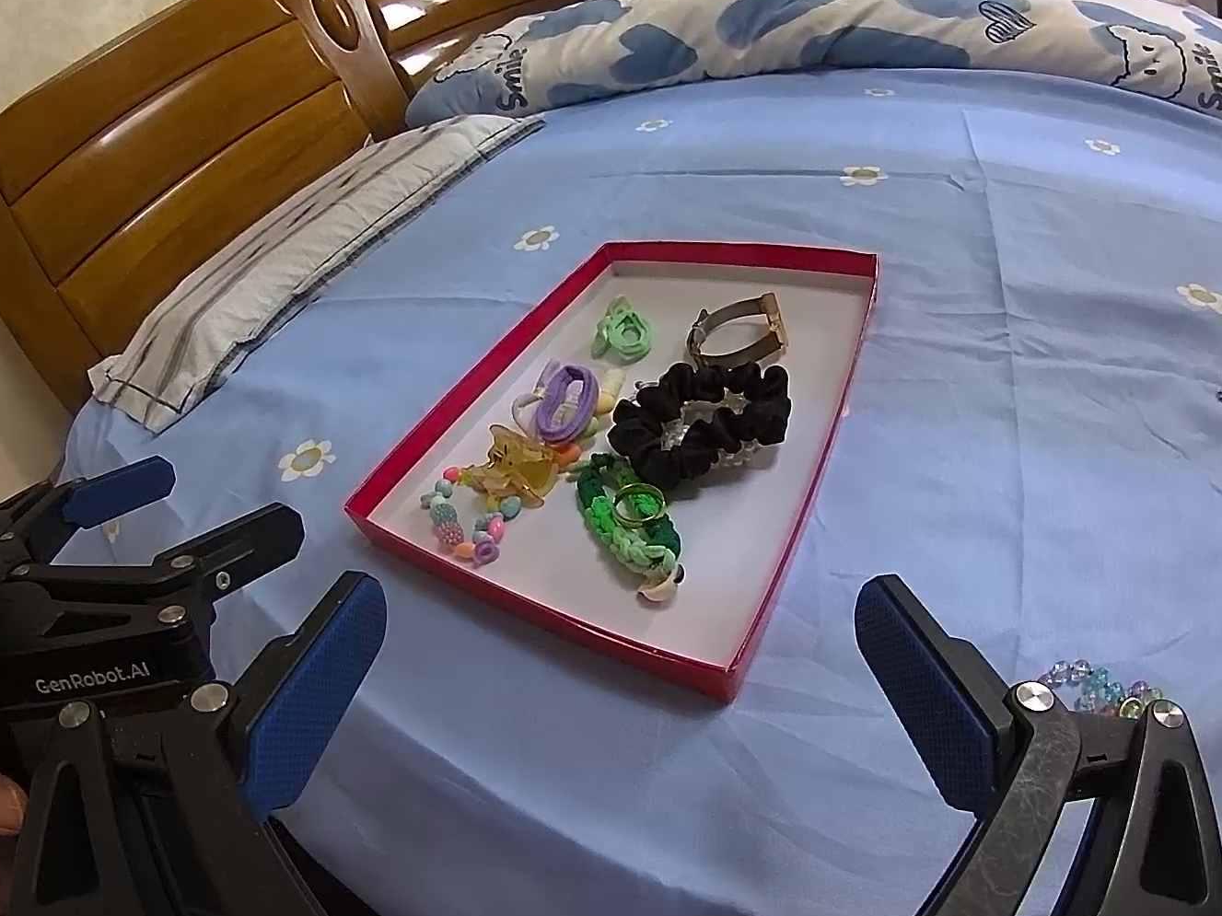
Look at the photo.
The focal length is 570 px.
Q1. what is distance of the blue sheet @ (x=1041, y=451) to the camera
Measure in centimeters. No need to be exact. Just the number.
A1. 22

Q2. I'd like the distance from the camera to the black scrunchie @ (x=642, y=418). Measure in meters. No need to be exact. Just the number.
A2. 0.27

